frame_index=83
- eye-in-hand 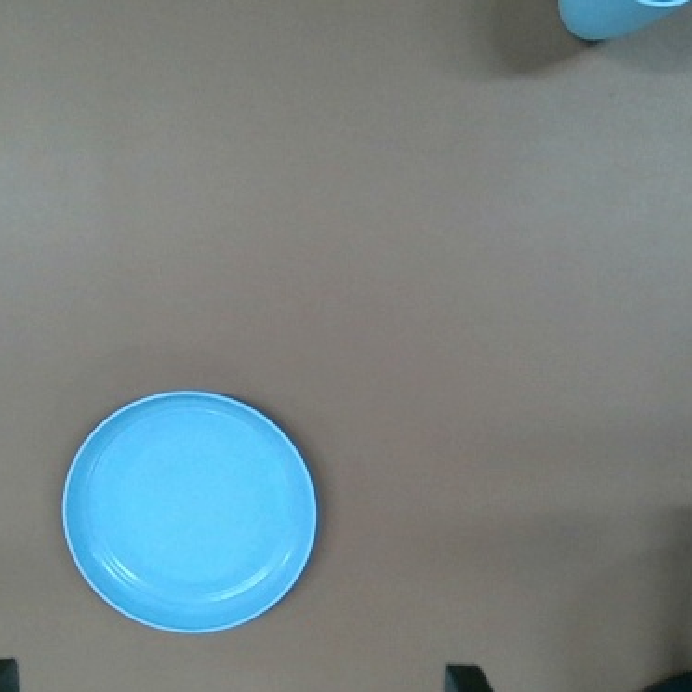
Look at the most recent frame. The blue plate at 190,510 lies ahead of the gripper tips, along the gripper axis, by 41.0 cm.
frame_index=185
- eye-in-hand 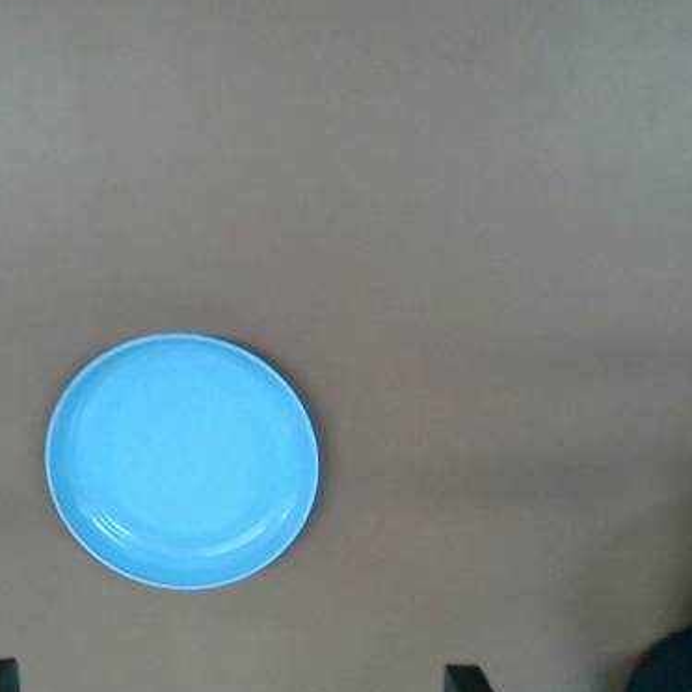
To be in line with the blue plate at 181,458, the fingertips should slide 6.3 cm to the left.
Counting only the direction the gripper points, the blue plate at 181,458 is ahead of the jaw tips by 37.5 cm.
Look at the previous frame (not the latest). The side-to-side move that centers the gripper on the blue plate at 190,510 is 6.1 cm to the left.
